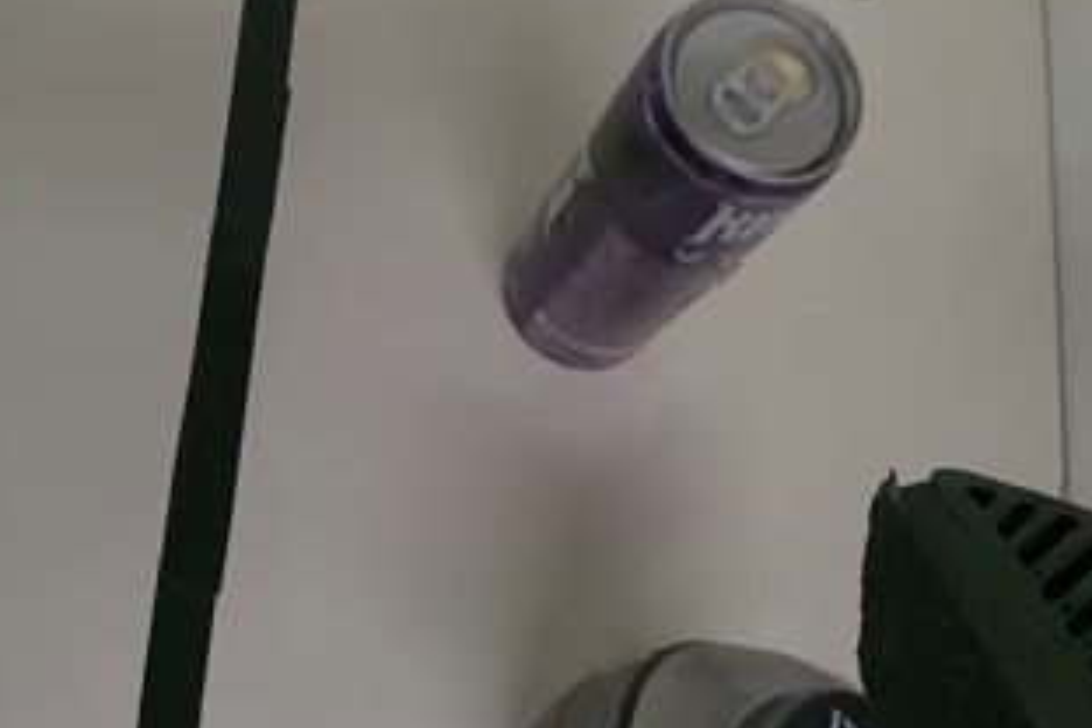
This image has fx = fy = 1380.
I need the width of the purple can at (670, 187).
53 millimetres.
